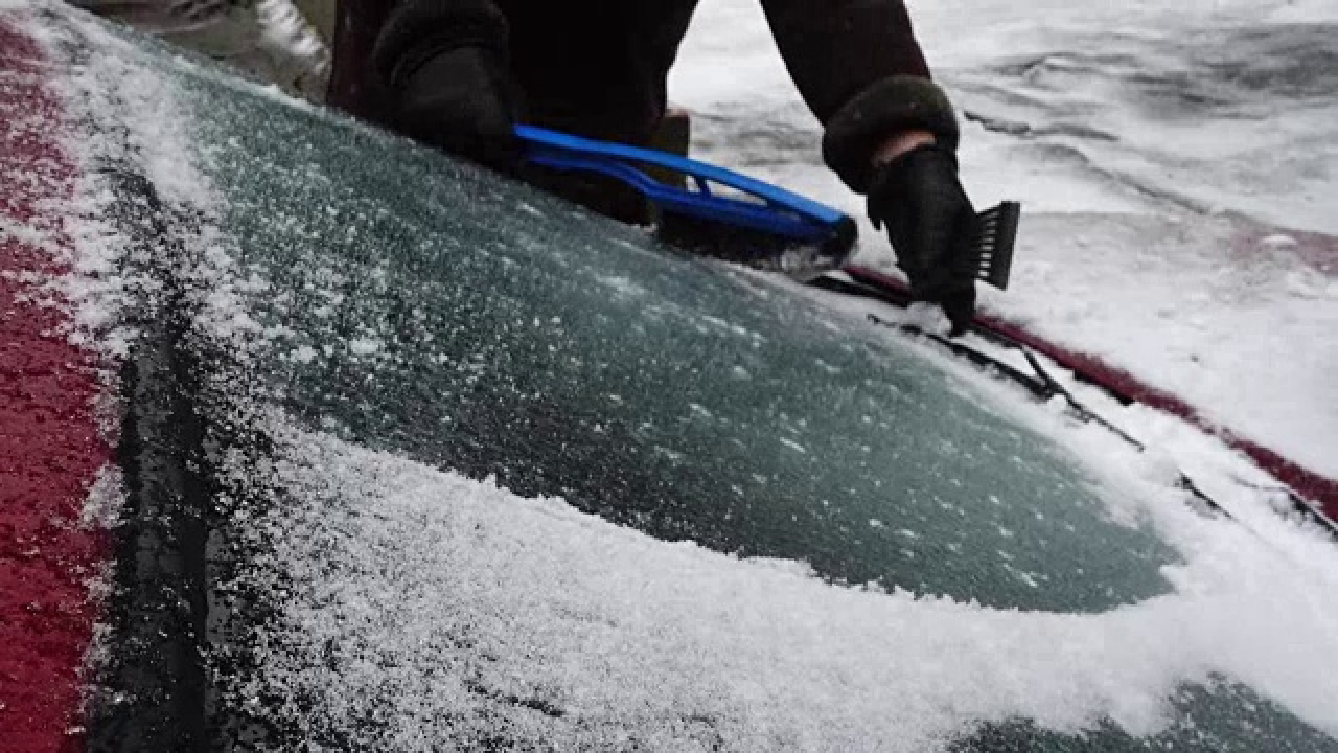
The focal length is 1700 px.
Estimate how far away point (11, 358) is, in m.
0.779
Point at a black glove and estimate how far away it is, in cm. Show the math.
Pixel: (929, 229)
Edges: (904, 153), (964, 331)
Span in pixels = sqrt((964 - 904)^2 + (331 - 153)^2) = 188 px
True span: about 16.1 cm
Depth = focal length * true span / span in pixels = 1700 * 16.1 / 188 = 145.6 cm
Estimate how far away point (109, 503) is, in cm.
74.1
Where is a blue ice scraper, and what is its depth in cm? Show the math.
Pixel: (743, 210)
Edges: (525, 155), (1006, 268)
Span in pixels = sqrt((1006 - 525)^2 + (268 - 155)^2) = 494 px
True span: about 41.4 cm
Depth = focal length * true span / span in pixels = 1700 * 41.4 / 494 = 142.5 cm
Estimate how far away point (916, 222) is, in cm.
145.8
